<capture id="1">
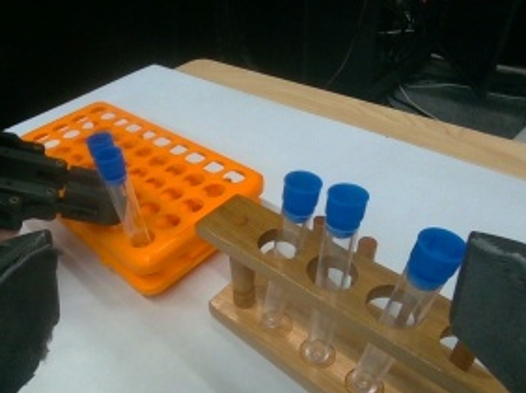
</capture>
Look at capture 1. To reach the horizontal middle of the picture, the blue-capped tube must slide left.
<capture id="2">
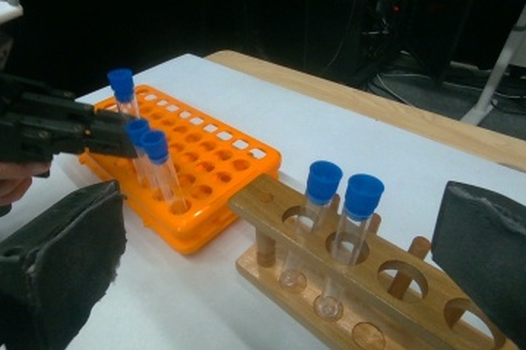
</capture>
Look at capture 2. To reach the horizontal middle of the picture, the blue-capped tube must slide left.
